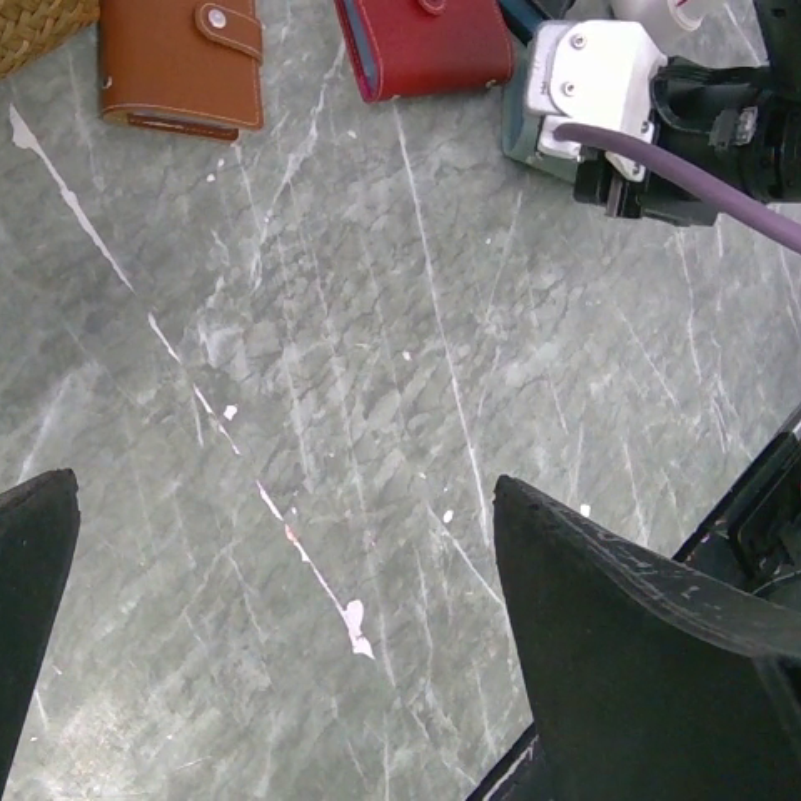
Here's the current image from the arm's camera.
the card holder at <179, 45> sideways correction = Left by 6.2cm.
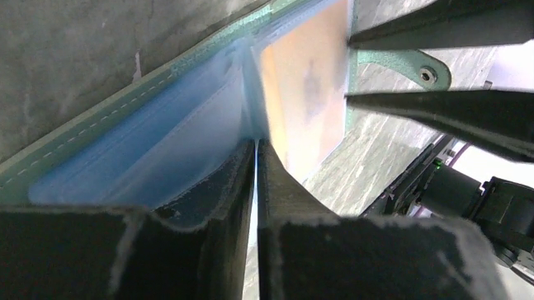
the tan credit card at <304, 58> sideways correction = Right by 2.1cm.
